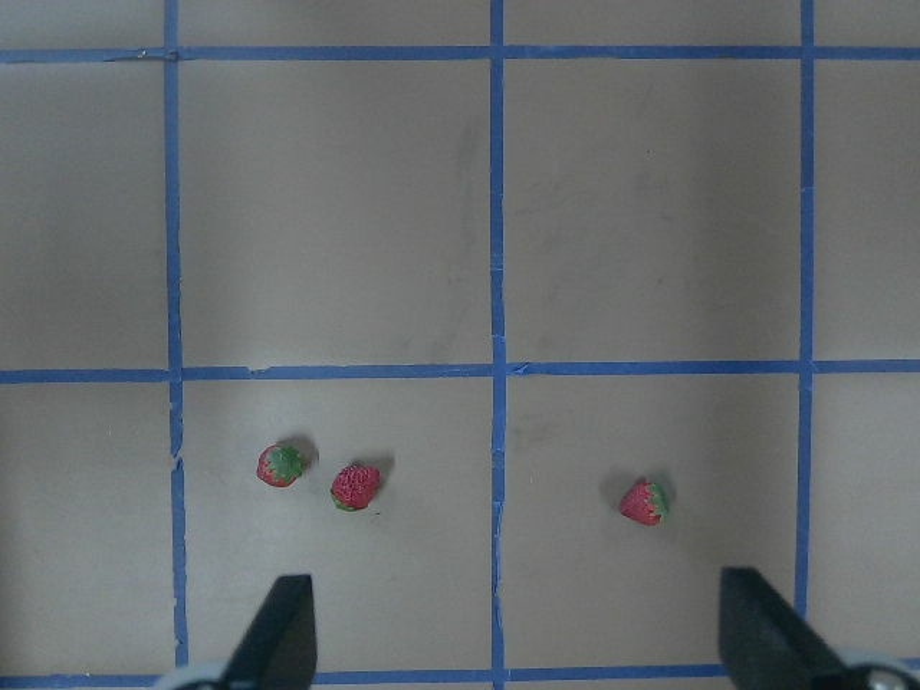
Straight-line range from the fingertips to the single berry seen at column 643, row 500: 35.8cm.
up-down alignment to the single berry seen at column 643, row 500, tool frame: Down by 9.0cm.
